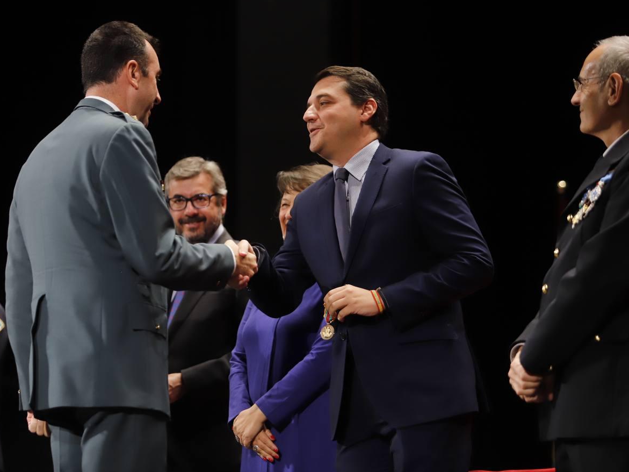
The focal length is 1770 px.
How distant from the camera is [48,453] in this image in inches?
431

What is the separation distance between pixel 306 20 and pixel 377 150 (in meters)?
5.01

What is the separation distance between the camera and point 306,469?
19.5 ft

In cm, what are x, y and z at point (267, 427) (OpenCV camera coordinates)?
(-16, 65, 600)

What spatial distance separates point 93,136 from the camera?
4579mm

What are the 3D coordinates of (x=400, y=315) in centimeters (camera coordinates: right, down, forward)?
(23, 21, 472)

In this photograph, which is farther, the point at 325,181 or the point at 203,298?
the point at 203,298

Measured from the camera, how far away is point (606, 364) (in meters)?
4.07

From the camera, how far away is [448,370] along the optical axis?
15.5ft

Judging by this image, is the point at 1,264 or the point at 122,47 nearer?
the point at 122,47

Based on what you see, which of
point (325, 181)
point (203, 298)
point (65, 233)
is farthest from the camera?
point (203, 298)

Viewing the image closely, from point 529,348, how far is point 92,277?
110 centimetres

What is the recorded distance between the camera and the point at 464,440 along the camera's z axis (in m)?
4.75

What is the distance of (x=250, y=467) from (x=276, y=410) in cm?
43

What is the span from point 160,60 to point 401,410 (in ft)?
21.8

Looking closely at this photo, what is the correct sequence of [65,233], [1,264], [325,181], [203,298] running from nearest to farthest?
1. [65,233]
2. [325,181]
3. [203,298]
4. [1,264]

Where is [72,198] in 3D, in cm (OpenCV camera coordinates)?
(-62, -10, 453)

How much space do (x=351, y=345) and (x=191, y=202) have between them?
3.06 meters

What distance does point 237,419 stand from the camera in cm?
605

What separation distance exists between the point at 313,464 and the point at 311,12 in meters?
4.77

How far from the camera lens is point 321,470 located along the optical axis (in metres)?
5.91

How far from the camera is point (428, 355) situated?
475cm

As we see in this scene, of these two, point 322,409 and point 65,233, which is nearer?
point 65,233
